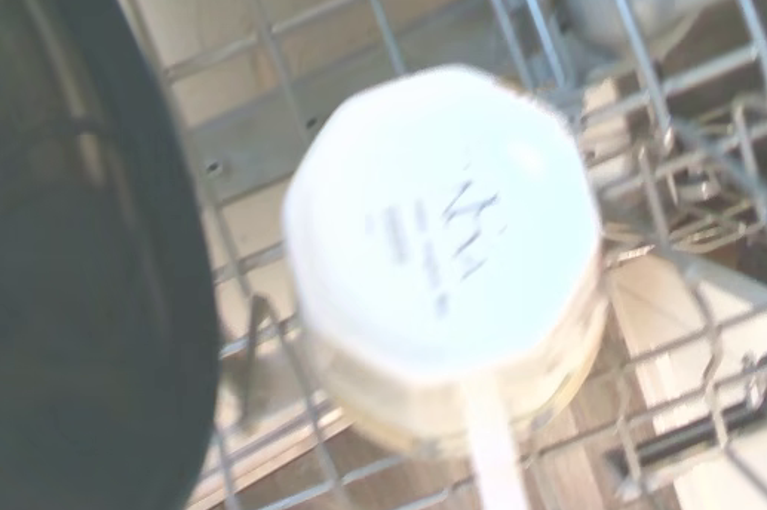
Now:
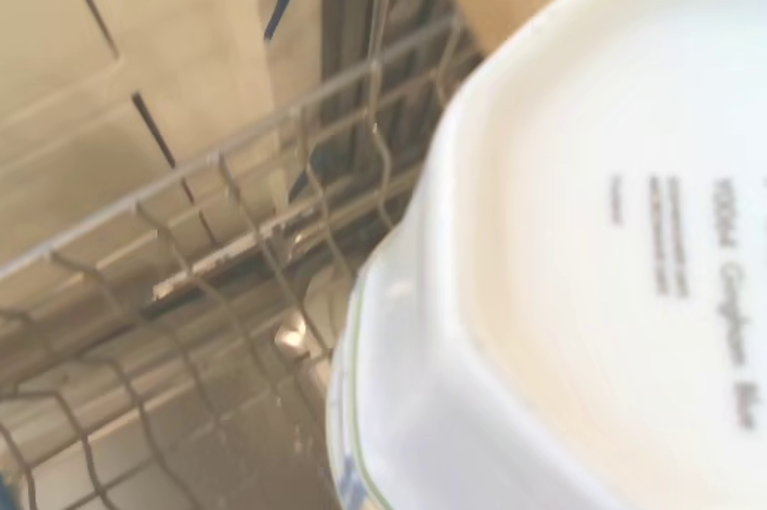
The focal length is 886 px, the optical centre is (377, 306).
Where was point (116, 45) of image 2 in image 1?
out of view
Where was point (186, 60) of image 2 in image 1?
out of view
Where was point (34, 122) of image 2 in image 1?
out of view
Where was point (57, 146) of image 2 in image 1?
out of view
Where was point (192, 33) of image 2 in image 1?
out of view
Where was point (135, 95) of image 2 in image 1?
out of view
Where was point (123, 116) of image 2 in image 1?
out of view
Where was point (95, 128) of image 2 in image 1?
out of view
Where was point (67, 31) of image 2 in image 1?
out of view
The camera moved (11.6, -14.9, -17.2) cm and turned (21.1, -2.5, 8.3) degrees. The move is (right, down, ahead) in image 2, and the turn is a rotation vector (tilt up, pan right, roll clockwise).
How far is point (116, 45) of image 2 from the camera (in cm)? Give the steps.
Same point in image 1: out of view, so can't triangulate
Depth ≈ 36.7 cm
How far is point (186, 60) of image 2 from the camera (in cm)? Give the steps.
Same point in image 1: out of view, so can't triangulate
Depth ≈ 40.9 cm
